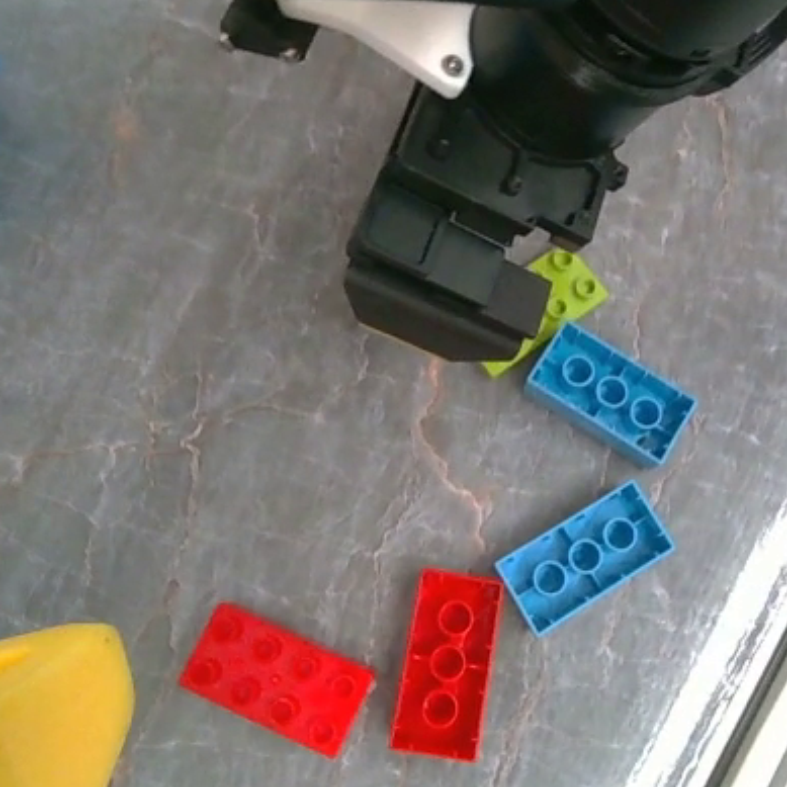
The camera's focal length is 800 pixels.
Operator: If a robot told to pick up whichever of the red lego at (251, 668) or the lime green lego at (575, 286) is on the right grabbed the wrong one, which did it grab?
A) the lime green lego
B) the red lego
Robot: B)
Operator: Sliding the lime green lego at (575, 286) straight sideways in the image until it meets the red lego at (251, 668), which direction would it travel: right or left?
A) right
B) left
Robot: B)
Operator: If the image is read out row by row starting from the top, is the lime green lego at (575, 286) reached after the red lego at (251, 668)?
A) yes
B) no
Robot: B)
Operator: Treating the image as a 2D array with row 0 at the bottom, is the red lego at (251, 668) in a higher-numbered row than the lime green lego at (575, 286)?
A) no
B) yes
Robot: A)
